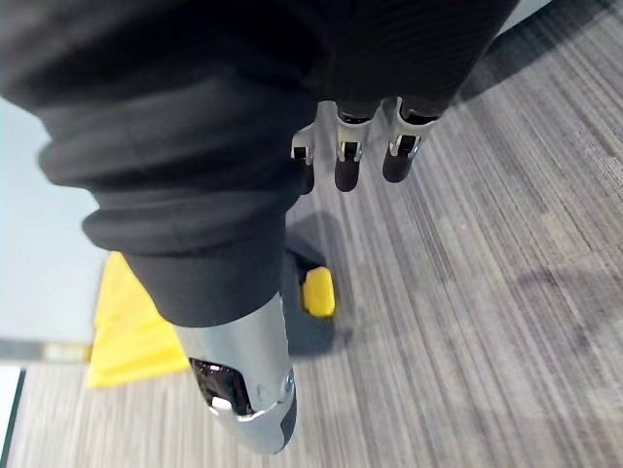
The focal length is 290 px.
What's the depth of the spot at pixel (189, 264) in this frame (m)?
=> Approx. 0.051 meters
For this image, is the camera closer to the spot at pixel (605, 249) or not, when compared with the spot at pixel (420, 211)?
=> Yes
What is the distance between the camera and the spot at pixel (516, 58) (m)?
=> Approx. 0.632 meters
